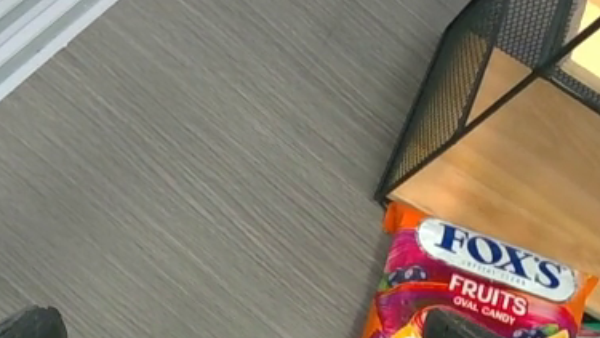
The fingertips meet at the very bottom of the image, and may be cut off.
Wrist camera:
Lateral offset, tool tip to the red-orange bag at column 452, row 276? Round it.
12 cm right
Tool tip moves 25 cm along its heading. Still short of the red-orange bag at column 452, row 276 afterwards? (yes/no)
No
